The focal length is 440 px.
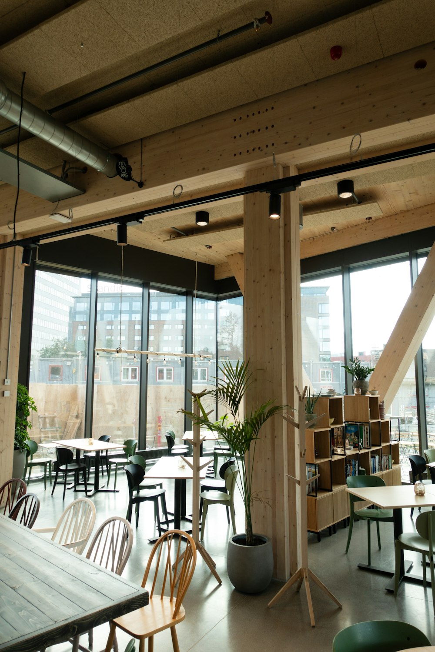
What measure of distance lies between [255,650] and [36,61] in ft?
16.4

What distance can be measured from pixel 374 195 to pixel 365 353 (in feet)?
9.96

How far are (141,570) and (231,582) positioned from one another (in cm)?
96

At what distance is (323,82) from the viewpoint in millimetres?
4270

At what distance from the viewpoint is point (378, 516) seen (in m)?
4.68

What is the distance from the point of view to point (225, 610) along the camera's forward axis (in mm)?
3656

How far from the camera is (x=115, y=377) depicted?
9695 mm

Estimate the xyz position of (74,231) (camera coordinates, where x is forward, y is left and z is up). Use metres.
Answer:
(4.53, 1.47, 0.98)

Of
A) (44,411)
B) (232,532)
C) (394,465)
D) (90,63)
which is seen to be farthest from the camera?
(44,411)

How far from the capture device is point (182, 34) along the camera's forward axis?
3.68m

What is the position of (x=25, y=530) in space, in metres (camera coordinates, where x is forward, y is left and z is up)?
(3.12, 1.35, -1.44)

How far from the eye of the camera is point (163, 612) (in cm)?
265

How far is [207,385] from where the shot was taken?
36.0ft

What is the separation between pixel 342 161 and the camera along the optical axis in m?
5.27

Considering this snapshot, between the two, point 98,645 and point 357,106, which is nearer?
point 98,645

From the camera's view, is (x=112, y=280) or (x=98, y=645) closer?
(x=98, y=645)

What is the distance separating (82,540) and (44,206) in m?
4.69

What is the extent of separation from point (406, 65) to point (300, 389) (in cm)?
320

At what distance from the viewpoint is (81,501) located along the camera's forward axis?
3578mm

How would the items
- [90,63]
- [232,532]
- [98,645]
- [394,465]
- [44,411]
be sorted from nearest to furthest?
[98,645], [90,63], [232,532], [394,465], [44,411]

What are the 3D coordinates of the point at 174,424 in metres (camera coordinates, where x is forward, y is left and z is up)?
(10.46, 1.01, -2.34)

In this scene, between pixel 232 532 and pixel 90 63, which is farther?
pixel 232 532

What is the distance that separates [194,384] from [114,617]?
8.77m
